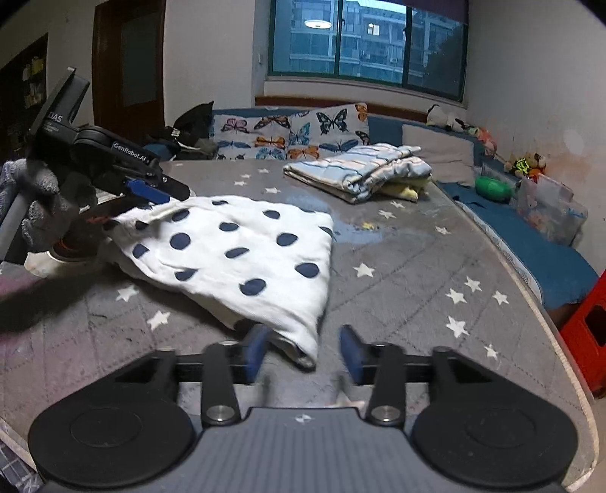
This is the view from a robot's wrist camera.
Locate the bed with one point. x=417, y=266
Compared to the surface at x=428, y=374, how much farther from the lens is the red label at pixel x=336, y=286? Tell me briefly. The camera can't see the red label from here.
How far away from the viewer does the surface at x=473, y=192 sit? Tell me briefly. From the lens, the surface at x=473, y=192 is about 1591mm away.
